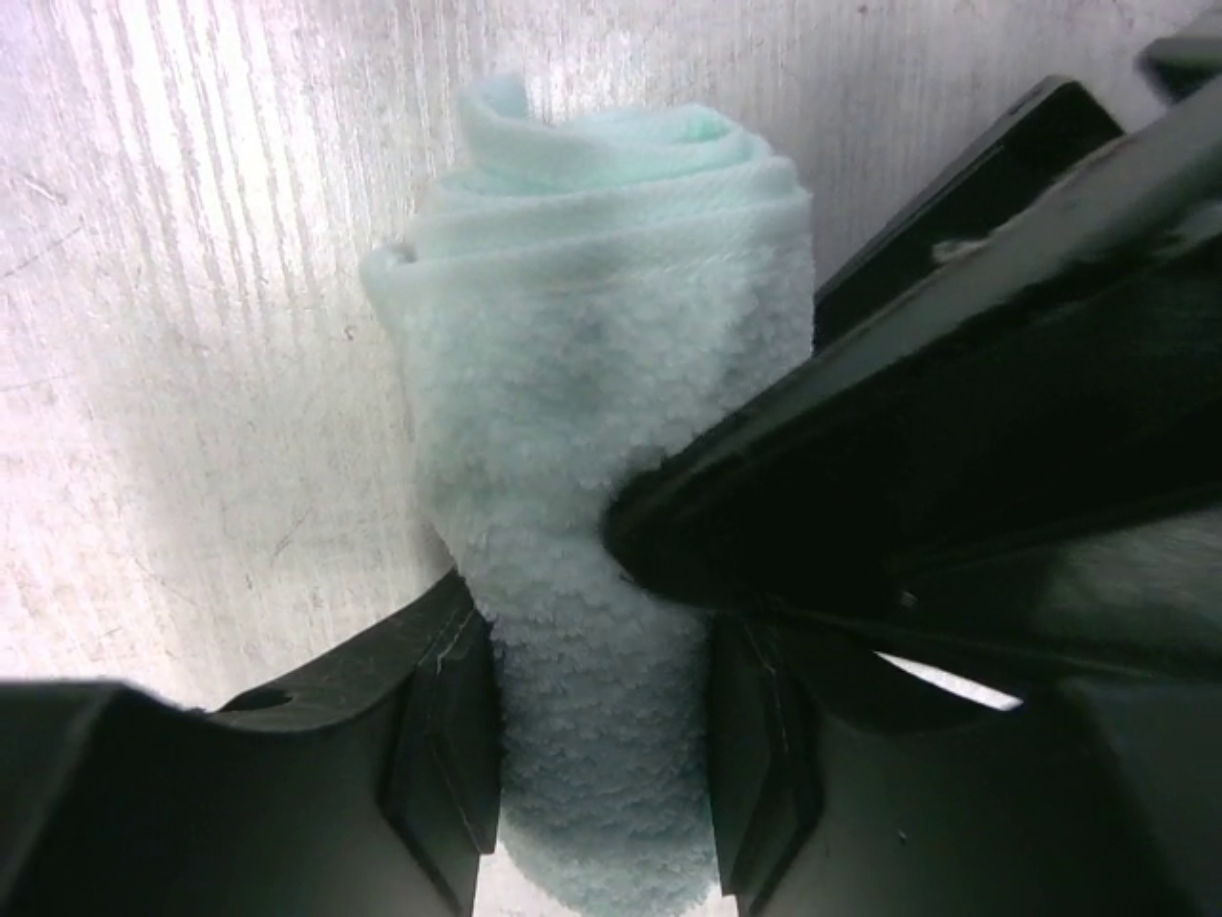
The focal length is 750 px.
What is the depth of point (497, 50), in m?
0.120
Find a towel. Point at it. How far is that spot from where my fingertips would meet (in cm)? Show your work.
Where the fingertips would meet: at (592, 550), depth ≈ 14.9 cm
Towel: at (600, 285), depth ≈ 9.6 cm
Ahead = object depth - fingertip depth = 9.6 - 14.9 = -5.3 cm
Right of the fingertips ≈ 0.2 cm
Down from the fingertips ≈ -4.0 cm
Straight-line distance = sqrt(ahead^2 + right^2 + down^2) = sqrt((-5.3)^2 + 0.2^2 + (-4.0)^2) = 6.6 cm
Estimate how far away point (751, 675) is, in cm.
8.5
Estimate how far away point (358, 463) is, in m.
0.141
